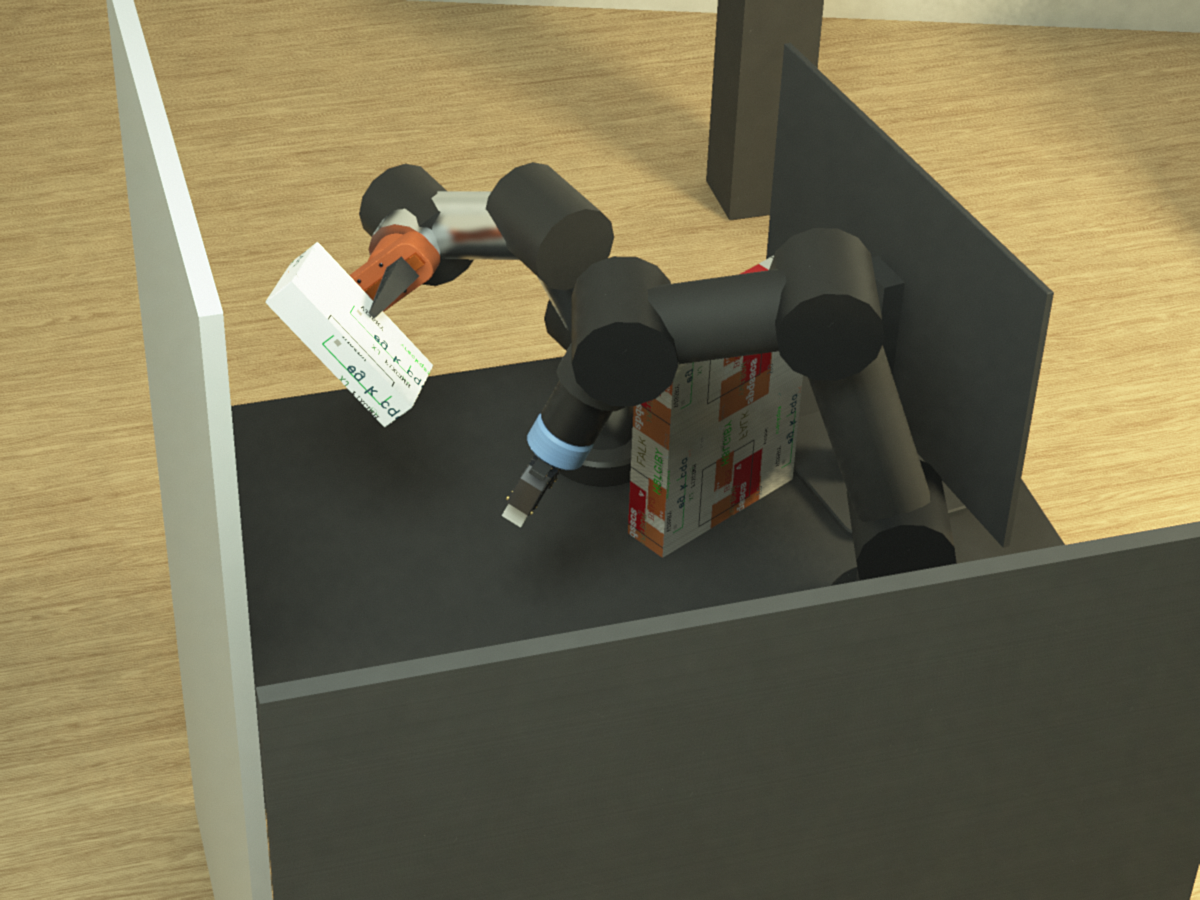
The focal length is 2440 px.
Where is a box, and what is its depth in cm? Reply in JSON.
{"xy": [350, 334], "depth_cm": 243.9}
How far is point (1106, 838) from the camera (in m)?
2.459
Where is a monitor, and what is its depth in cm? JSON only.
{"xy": [928, 297], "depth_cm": 256.9}
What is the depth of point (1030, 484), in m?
3.858
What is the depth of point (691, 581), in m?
2.642
